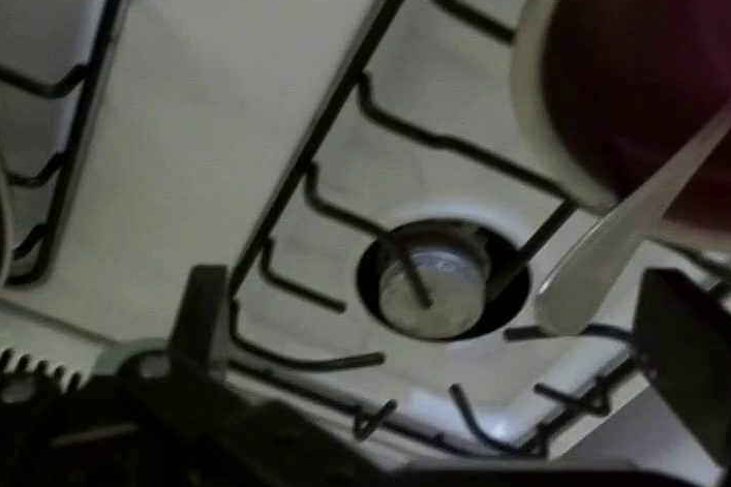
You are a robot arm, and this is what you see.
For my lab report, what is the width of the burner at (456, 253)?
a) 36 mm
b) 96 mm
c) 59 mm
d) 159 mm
b

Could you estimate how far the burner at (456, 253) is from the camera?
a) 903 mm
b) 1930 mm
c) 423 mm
c

